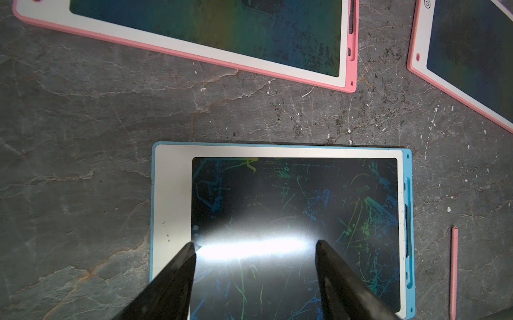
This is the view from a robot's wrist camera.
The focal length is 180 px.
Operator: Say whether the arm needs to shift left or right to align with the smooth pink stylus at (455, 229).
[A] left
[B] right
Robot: B
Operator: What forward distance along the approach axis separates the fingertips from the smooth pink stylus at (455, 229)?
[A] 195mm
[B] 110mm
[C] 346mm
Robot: B
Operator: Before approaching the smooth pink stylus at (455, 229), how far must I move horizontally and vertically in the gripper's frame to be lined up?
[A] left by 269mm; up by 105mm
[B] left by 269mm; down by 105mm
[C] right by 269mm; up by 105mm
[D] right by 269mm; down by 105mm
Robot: D
